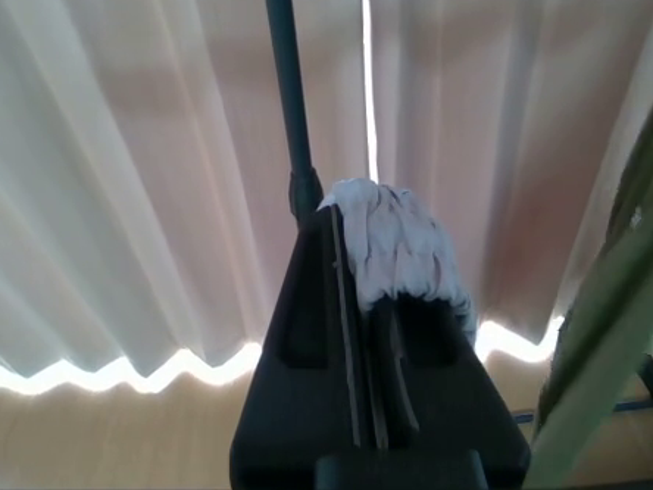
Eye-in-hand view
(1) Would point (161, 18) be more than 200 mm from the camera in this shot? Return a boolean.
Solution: True
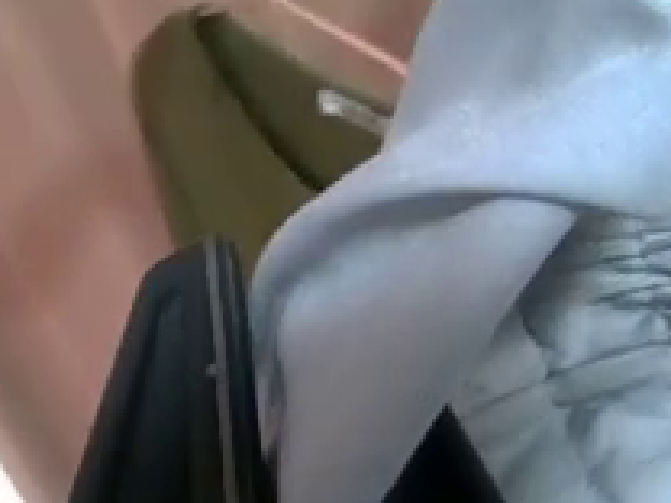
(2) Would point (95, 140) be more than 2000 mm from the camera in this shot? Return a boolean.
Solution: False
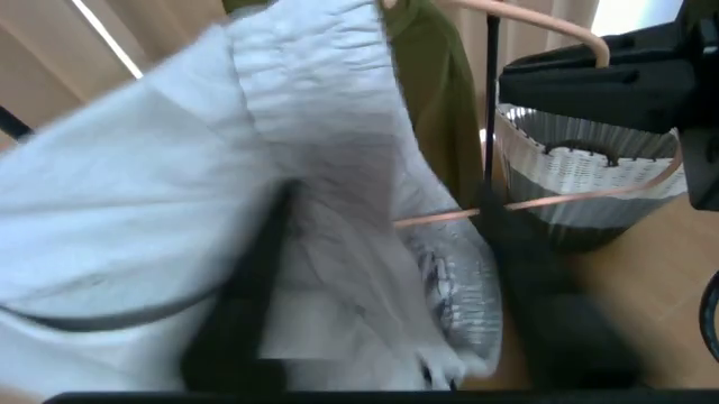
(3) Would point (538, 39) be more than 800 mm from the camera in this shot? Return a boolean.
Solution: True
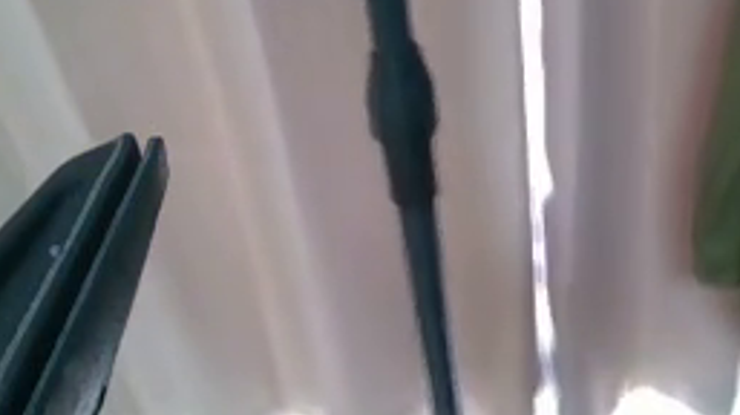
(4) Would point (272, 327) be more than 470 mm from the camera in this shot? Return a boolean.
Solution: True
